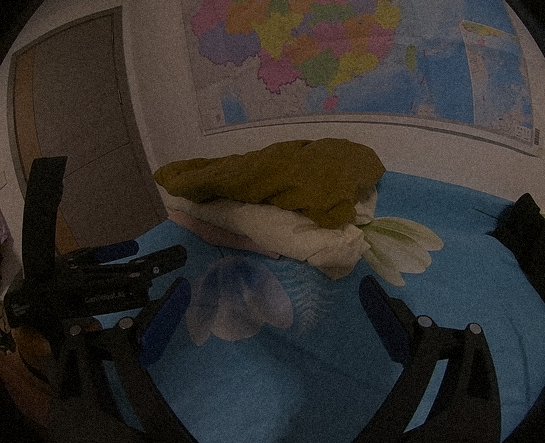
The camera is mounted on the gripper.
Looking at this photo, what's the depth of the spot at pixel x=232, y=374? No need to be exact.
around 14 cm
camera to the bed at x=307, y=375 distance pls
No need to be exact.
around 13 cm
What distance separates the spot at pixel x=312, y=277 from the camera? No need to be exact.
around 23 cm
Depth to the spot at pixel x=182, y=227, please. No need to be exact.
around 39 cm
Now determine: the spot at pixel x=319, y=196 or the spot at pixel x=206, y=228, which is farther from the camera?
the spot at pixel x=206, y=228
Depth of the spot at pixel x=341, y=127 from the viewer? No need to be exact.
around 35 cm
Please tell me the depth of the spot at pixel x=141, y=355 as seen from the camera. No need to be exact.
around 5 cm
